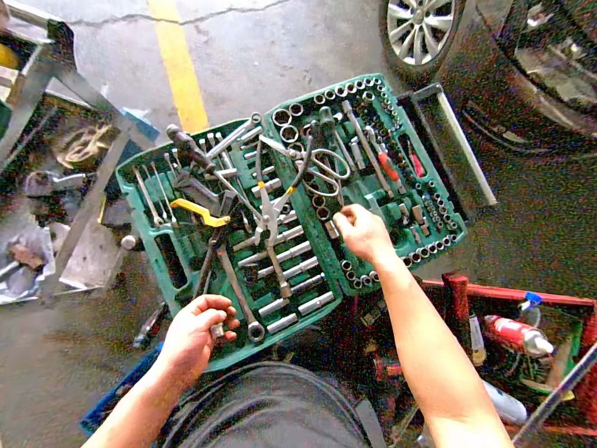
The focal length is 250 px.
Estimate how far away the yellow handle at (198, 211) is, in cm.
49.9
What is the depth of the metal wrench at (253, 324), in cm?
51.3
